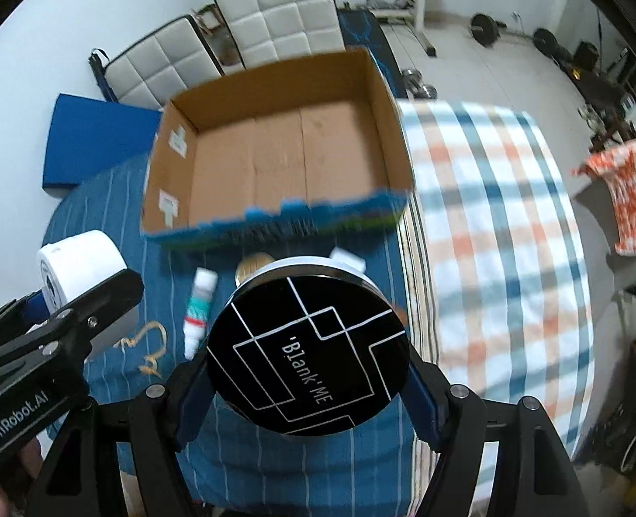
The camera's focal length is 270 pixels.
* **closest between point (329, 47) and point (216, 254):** point (216, 254)
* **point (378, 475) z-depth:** 28 cm
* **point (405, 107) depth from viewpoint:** 39 cm
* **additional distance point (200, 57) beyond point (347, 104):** 24 cm
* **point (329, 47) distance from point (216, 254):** 95 cm
